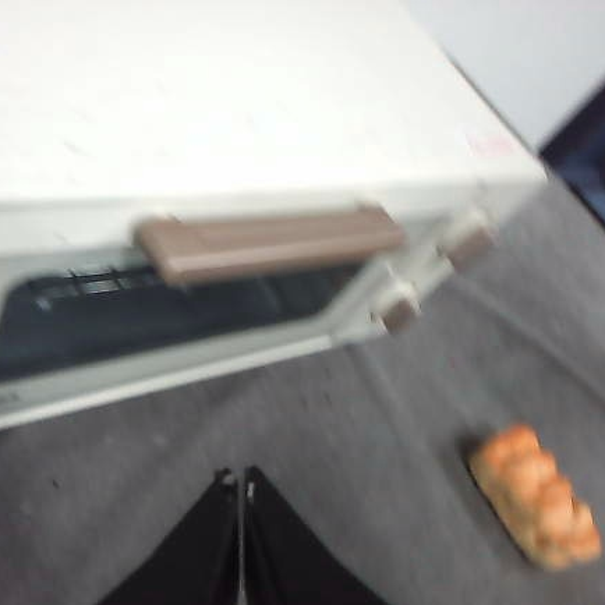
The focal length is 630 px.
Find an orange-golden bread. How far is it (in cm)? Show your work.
Position in the image: (535, 495)
Opposite edges: (504, 525), (567, 480)
Size in the image = √((567 − 504)² + (525 − 480)²) = 77 px
Physical size ≈ 5.7 cm
Depth = focal length × physical size ÷ size in the image = 630 × 5.7 ÷ 77 = 46.6 cm
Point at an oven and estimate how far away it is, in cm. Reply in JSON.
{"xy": [134, 167], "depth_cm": 22.8}
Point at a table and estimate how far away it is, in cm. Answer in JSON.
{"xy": [134, 460], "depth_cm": 38.7}
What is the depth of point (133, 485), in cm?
37.9
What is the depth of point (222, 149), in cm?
25.7
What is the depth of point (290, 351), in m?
0.46
